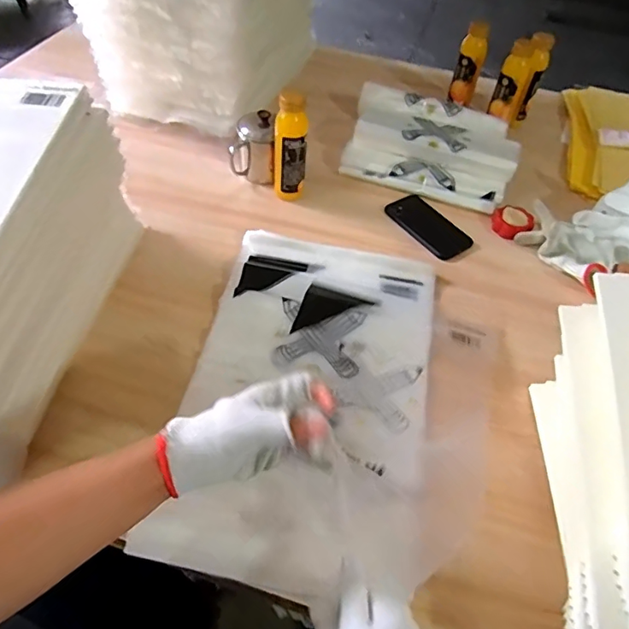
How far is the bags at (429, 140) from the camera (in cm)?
92.7
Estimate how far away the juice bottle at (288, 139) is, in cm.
80.1
